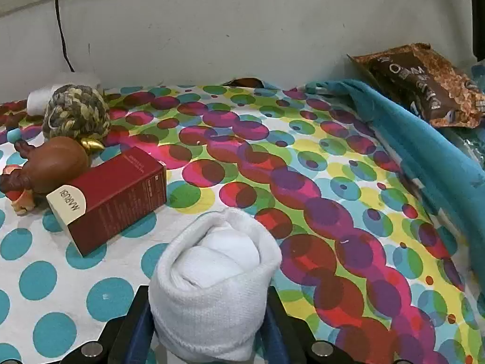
[request] For the dark red box near column 114, row 196 to end up at the rolled white sock, does it shift right or left?
[reply] right
[request] The woven ball remains still. In the picture, must the dark red box near column 114, row 196 travel down or up to get to it?
[reply] up
[request] Which way sideways should the woven ball move so that it sits halfway across the photo horizontally?
[reply] right
[request] in the picture, is the rolled white sock down or up relative to the woven ball?
[reply] down
[request] Is the dark red box near column 114, row 196 narrow enough to fit between gripper fingers opened all the way to 0.7 inches? (Y/N)
[reply] N
[request] Would getting the rolled white sock to the woven ball involve moving it closer to the camera or farther from the camera?
[reply] farther
[request] To end up at the dark red box near column 114, row 196, does the rolled white sock have to move farther from the camera or closer to it?
[reply] farther
